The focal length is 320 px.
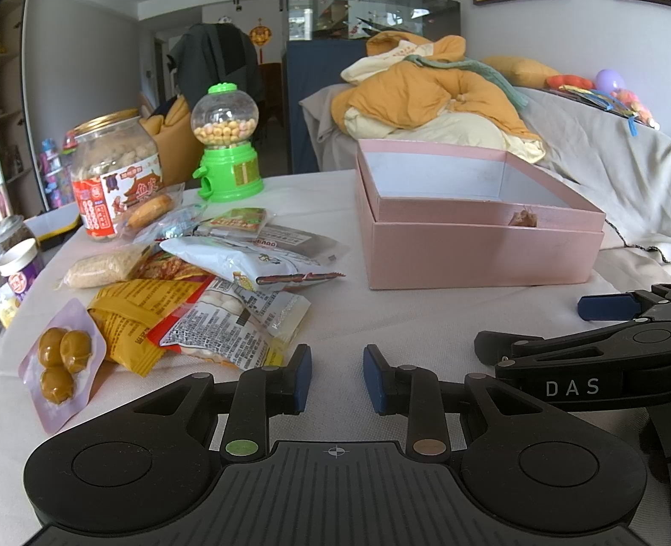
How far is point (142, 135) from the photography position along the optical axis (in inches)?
11.69

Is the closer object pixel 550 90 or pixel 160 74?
pixel 550 90

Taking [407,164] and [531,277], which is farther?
[407,164]

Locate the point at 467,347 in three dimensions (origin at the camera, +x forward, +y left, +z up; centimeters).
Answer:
(17.0, -7.7, -4.3)

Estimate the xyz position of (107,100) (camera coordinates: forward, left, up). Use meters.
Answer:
(2.656, 2.724, 2.083)

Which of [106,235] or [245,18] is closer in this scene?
[106,235]

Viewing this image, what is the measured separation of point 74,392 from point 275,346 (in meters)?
0.131

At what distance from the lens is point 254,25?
3528 millimetres

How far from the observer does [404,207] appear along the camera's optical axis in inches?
7.39

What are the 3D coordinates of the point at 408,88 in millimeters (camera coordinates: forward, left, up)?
(873, -231, 585)

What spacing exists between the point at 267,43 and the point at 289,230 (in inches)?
187.46

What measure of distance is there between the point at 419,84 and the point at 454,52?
1.124 feet

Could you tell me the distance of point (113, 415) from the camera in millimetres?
60

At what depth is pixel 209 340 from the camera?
0.150m

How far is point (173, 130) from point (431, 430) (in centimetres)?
149.3

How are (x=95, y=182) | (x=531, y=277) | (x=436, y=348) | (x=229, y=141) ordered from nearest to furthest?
(x=436, y=348) < (x=531, y=277) < (x=95, y=182) < (x=229, y=141)

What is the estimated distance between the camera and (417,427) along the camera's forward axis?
67mm

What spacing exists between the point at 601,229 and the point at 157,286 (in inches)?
13.12

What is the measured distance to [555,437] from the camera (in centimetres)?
5.3

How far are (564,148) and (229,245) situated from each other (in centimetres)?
104.5

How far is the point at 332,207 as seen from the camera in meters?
0.343

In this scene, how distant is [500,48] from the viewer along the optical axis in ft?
3.625

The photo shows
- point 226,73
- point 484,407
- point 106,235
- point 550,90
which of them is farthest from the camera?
point 226,73
